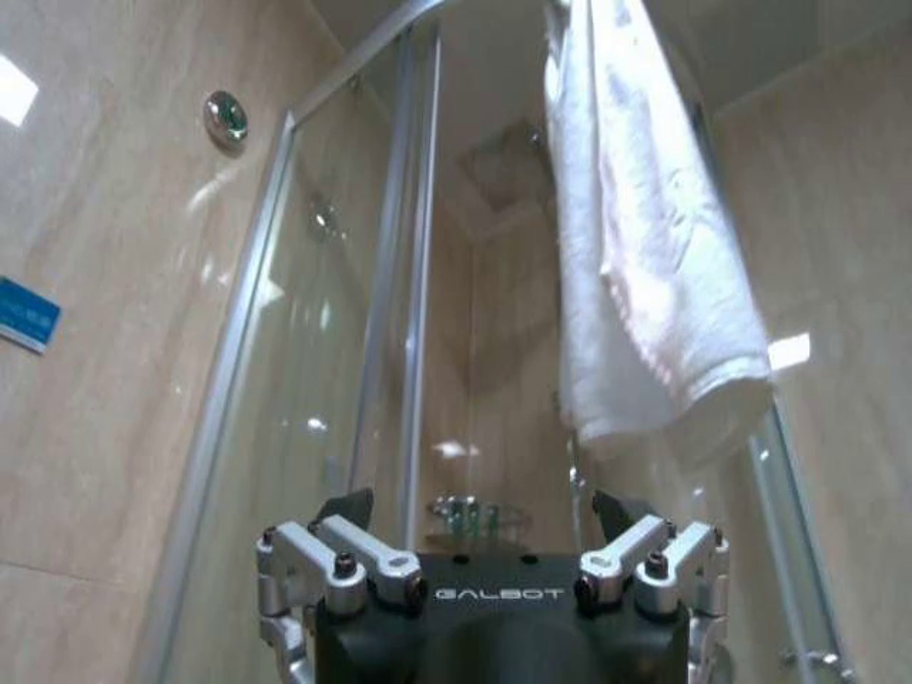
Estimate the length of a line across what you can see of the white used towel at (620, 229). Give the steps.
Physical size ≈ 18.9 cm
Edges: (560, 233), (726, 223)
Size in pixels = √((726 - 560)² + (233 - 223)²) = 166 px
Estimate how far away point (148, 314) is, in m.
0.795
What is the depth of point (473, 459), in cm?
155.5
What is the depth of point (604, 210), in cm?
47.0
